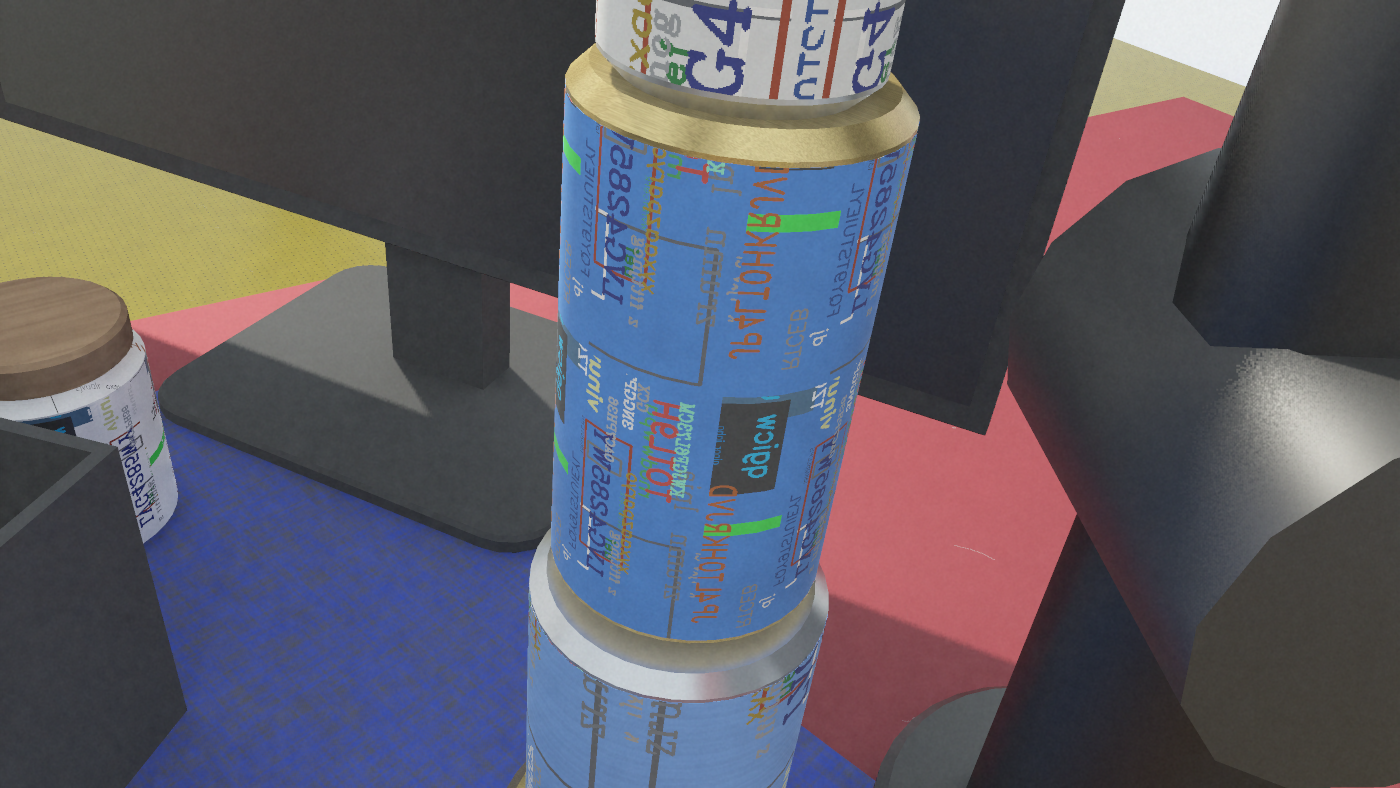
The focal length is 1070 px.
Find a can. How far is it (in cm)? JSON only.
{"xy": [711, 346], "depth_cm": 19.3}
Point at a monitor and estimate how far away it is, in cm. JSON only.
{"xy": [481, 201], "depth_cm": 47.2}
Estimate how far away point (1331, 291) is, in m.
0.19
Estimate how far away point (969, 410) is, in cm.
42.5
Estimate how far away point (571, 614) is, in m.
0.25
